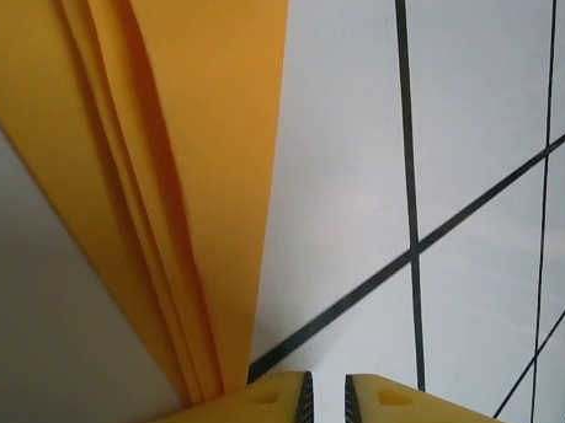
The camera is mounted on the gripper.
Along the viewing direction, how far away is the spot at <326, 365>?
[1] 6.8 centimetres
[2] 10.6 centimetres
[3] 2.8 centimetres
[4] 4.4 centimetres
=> 2
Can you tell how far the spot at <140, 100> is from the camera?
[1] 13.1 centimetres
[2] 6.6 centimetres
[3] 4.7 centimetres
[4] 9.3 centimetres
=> 2
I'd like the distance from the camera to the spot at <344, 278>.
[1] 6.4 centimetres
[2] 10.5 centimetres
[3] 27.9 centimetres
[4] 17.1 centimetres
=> 2
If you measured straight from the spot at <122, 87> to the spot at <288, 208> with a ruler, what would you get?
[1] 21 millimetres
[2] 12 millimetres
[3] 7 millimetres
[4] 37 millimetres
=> 4
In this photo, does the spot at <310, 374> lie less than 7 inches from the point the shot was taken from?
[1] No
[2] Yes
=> 2
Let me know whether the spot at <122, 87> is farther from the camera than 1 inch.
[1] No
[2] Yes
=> 2
